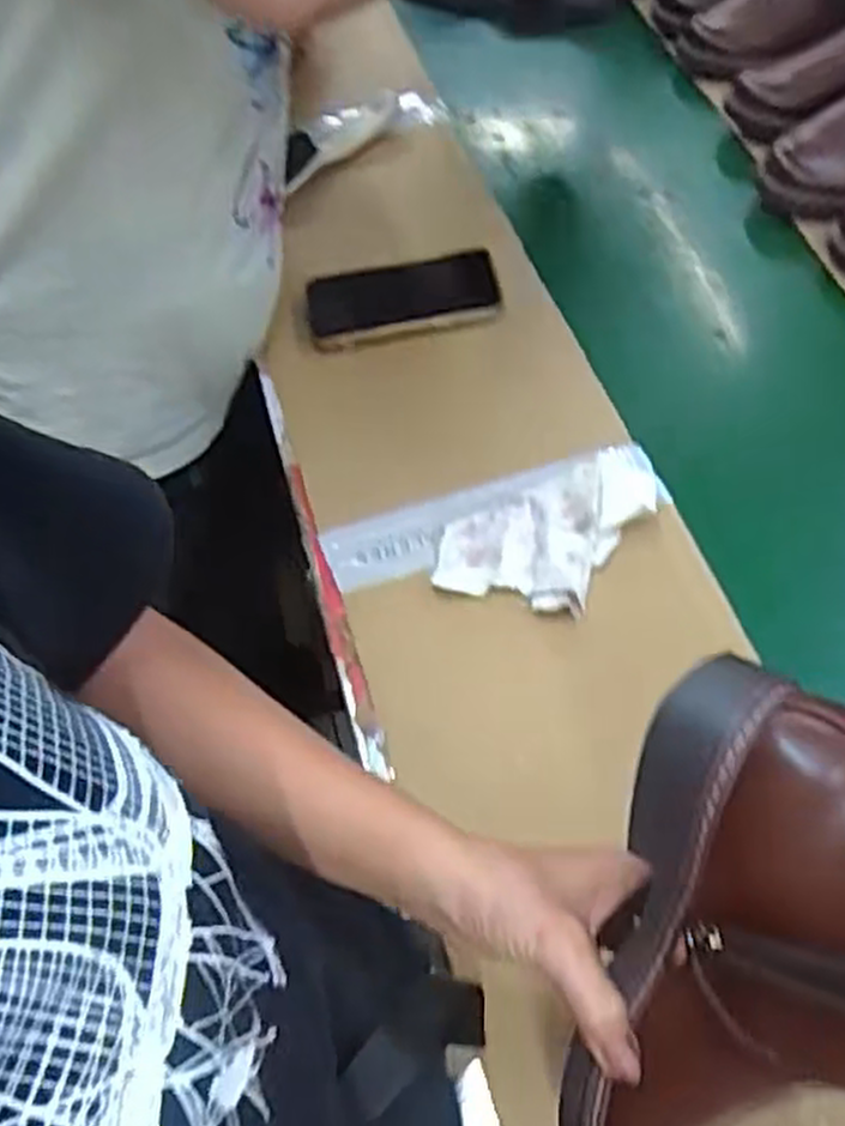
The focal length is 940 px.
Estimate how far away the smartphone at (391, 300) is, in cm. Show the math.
Edges: (303, 318), (499, 281)
True size across the line of sight ≈ 17.0 cm
Apparent size = √((499 - 303)² + (318 - 281)²) = 199 px
Depth = focal length · true size / apparent size = 940 · 17.0 / 199 = 80.3 cm
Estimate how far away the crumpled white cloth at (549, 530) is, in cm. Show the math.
Edges: (432, 586), (665, 489)
True size across the line of sight ≈ 17.8 cm
Apparent size = √((665 - 432)² + (586 - 489)²) = 252 px
Depth = focal length · true size / apparent size = 940 · 17.8 / 252 = 66.4 cm
